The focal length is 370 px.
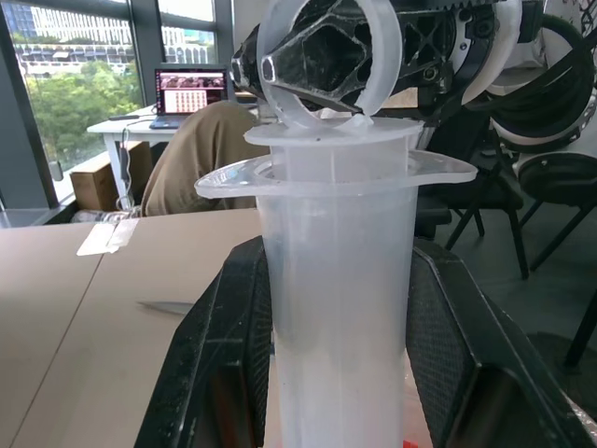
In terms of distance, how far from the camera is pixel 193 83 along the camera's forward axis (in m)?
1.316

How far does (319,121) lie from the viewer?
0.254ft

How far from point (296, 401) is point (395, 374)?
26mm

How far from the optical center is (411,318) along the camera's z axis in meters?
0.088

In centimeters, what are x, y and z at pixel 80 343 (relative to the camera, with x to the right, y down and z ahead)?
(-18.9, 10.2, 31.3)

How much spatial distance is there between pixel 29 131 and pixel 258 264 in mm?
1215

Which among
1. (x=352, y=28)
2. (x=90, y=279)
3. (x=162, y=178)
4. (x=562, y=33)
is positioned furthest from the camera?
(x=162, y=178)

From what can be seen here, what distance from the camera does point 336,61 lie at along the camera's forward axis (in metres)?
0.074

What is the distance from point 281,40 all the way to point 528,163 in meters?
0.280

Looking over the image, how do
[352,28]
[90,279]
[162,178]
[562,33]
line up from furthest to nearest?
1. [162,178]
2. [90,279]
3. [562,33]
4. [352,28]

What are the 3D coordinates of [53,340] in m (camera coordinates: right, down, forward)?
(-0.214, 0.099, 0.315)

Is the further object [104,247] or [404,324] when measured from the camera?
[104,247]

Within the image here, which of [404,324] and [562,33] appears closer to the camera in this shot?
[404,324]

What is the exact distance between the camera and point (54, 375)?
281mm

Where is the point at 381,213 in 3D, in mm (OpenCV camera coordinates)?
(17, -3, 76)

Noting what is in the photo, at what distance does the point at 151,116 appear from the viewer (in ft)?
4.255

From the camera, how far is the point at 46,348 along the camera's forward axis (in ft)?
1.004

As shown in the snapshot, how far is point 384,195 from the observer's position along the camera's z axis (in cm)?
7.5

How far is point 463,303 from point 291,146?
0.044m

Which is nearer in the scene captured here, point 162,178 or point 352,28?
point 352,28

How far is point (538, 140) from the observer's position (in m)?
0.265
